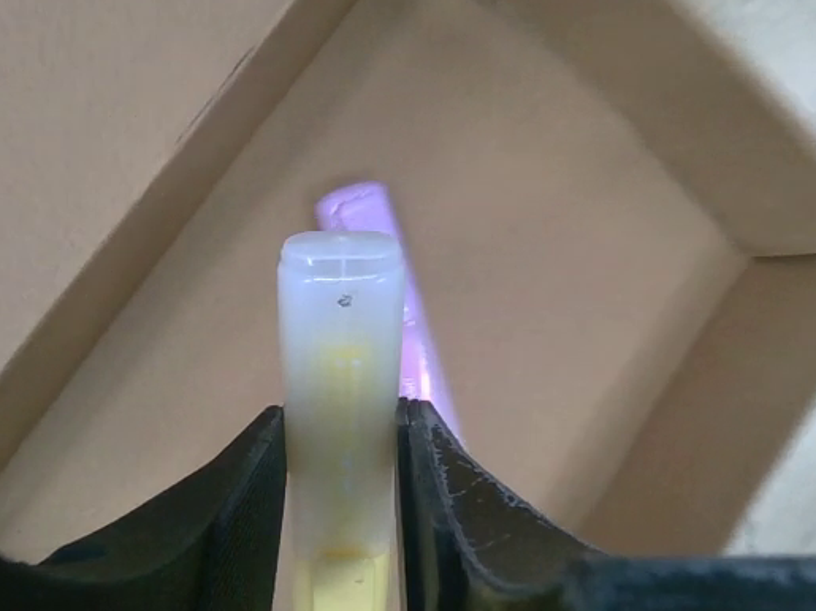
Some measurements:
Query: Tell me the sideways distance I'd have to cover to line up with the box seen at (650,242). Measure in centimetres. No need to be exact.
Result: right 11 centimetres
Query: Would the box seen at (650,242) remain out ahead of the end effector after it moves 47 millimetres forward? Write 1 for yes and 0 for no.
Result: 1
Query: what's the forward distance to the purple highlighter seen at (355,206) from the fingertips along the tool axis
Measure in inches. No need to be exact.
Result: 3 inches
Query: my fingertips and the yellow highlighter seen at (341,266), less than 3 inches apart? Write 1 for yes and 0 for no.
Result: 1
